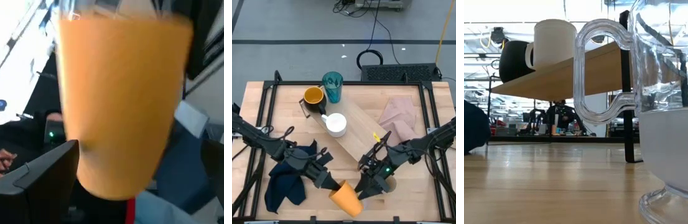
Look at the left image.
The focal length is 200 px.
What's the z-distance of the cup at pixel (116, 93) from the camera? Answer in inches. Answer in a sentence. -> From where the picture was taken, the cup at pixel (116, 93) is about 3.8 in away.
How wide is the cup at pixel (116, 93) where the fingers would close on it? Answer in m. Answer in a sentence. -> The width across the cup at pixel (116, 93) works out to 0.064 m.
